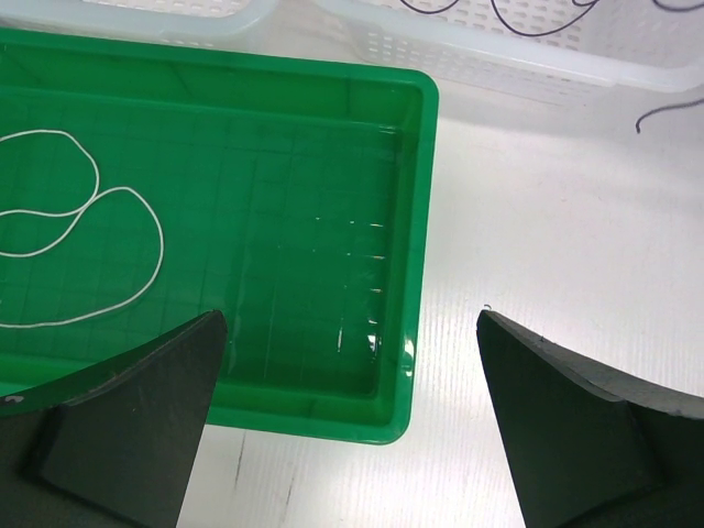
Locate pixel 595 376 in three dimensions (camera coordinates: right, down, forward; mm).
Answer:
(49, 22, 87)

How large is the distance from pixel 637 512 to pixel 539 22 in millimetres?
392

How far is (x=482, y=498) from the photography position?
0.317 metres

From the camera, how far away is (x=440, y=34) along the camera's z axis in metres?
0.253

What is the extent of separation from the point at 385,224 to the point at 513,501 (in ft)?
0.747

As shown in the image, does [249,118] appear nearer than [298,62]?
No

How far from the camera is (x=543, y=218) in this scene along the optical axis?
0.341 m

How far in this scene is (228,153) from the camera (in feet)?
1.142

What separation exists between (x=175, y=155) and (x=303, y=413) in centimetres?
22.7

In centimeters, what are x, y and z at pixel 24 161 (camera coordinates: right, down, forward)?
(-26.6, -8.9, 34.4)

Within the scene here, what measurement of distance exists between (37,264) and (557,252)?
0.408 metres

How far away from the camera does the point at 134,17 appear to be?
0.850 ft

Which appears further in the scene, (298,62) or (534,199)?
(534,199)

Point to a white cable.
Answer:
[89, 204]

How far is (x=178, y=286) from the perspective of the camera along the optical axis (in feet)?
1.093

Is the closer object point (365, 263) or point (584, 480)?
point (584, 480)

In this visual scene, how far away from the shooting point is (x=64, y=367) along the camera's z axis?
1.052ft

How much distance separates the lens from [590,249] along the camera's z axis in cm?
33.8
